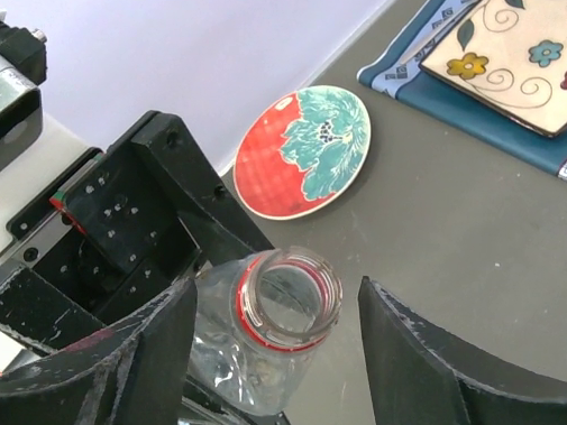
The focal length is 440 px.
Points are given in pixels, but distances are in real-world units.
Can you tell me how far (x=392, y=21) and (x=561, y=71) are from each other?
0.893 feet

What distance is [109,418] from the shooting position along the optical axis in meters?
0.073

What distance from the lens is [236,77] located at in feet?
2.349

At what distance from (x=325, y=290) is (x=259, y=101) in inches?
26.62

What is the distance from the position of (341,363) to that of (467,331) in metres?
0.140

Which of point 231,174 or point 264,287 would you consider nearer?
point 264,287

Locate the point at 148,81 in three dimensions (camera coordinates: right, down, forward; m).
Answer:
(-0.197, -0.191, 0.651)

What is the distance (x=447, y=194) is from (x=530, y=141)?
4.07 inches

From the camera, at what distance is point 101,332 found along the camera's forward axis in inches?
3.81

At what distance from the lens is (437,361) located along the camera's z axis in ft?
0.265

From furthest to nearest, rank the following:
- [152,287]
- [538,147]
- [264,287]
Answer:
[538,147] → [152,287] → [264,287]

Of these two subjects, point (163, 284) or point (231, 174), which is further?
point (231, 174)

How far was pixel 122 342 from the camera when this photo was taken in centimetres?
9.0

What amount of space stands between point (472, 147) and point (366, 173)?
0.132 m

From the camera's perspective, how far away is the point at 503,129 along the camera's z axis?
50.2 centimetres

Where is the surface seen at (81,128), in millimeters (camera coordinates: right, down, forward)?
(-292, -121, 641)

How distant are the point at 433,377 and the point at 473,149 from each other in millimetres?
498

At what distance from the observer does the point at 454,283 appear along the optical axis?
1.525ft

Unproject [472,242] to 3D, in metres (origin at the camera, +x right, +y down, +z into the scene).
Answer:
(0.205, 0.033, 0.474)

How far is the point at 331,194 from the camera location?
572 mm

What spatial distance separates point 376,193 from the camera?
0.561m

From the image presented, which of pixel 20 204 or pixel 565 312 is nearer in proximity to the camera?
pixel 20 204

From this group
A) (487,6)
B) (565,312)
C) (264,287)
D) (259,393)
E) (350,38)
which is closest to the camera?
(264,287)
